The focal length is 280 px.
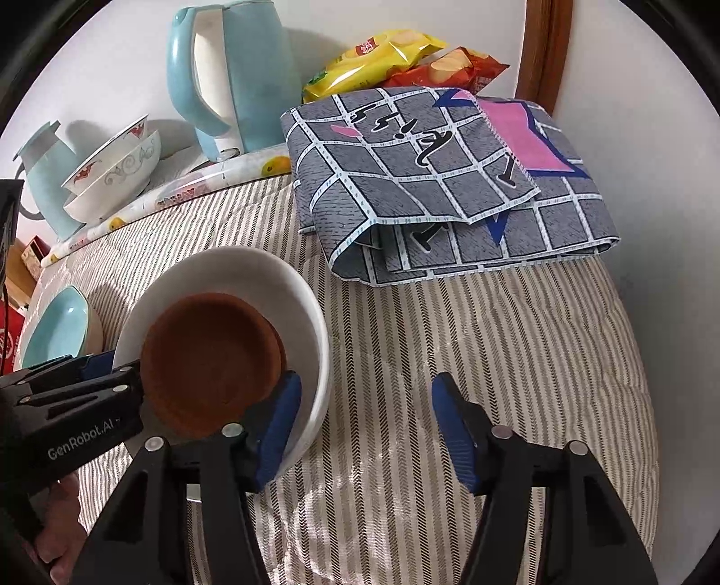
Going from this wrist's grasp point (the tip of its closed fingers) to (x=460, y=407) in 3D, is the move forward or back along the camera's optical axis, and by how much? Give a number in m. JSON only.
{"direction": "back", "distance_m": 0.044}

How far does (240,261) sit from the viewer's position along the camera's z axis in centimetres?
12.7

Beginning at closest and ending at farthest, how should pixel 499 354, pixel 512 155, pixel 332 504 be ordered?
pixel 332 504 → pixel 499 354 → pixel 512 155

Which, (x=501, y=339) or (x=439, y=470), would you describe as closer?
(x=439, y=470)

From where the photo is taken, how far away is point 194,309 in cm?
11.7

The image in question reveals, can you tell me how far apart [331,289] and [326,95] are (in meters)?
0.239

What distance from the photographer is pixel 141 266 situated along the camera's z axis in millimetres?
210

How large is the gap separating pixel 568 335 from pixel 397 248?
0.443 ft

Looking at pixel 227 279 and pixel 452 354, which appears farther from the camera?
pixel 452 354

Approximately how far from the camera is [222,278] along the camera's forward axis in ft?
0.434

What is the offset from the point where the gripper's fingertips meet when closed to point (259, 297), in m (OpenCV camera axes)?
(-0.055, -0.041, 0.003)

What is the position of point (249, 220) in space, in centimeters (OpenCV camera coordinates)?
(-10.4, -7.7, 22.2)

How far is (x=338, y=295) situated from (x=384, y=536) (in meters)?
0.148

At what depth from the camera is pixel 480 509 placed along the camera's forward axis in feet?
0.359

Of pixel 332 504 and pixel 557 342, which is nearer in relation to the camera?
pixel 332 504

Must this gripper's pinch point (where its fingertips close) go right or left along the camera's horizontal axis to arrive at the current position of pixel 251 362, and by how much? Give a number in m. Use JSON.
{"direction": "left", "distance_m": 0.054}

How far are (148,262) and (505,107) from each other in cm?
38.1

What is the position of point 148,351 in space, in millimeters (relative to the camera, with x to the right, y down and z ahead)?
(-104, 22, 101)

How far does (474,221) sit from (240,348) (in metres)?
0.161

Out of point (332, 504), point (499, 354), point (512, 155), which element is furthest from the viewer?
point (512, 155)

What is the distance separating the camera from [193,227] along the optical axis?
22.8 centimetres

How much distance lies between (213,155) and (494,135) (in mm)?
299

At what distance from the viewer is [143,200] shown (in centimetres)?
23.4

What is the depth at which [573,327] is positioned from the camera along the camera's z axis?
157 mm

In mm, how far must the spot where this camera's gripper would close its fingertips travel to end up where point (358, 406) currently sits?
23

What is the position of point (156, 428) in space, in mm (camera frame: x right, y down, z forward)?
(-103, 60, 97)

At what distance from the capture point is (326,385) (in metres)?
0.093
